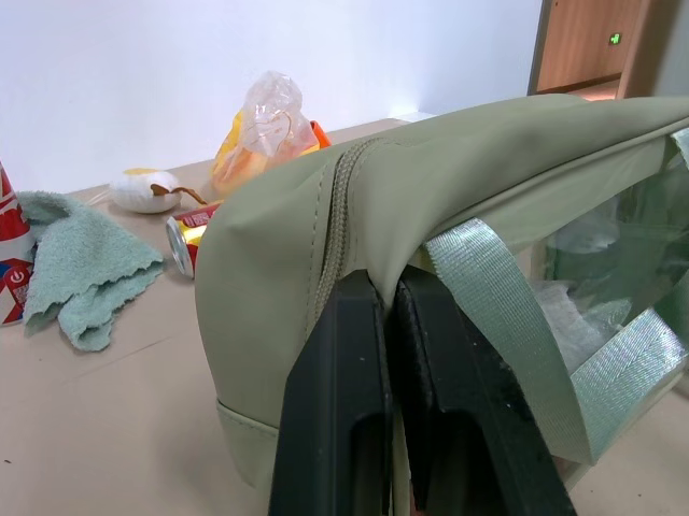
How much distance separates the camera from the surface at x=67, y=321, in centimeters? Its depth is about 29.3 centimeters.
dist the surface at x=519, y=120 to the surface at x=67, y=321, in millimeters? 310 millimeters
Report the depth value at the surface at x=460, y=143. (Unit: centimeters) Roughly 11.4 centimeters.
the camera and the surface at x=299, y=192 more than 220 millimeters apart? No
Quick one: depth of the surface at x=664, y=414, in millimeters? Close to 228 millimeters.
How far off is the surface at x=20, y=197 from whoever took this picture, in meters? Close to 0.324 meters.
